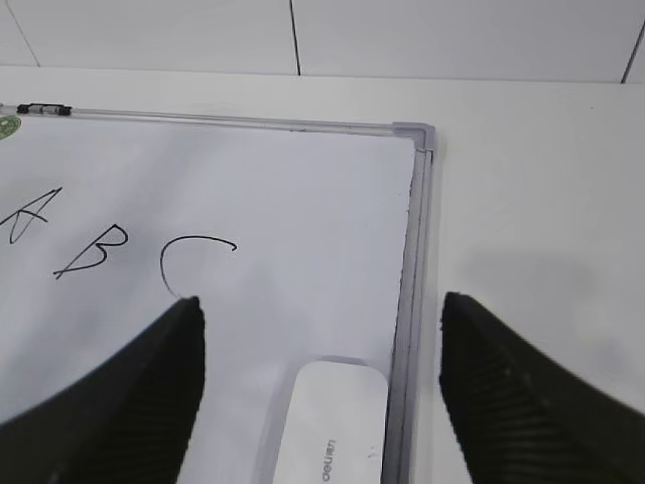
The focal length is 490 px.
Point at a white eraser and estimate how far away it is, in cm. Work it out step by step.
Location: (335, 428)
Edges: (287, 421), (384, 430)
Size in the image = √((384 - 287)² + (430 - 421)²) = 97 px
True size ≈ 6.0 cm
Distance = focal length × true size / size in the image = 490 × 6.0 / 97 = 30.3 cm
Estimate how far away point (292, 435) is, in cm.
29.9
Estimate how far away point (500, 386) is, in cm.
8.7
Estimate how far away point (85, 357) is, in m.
0.386
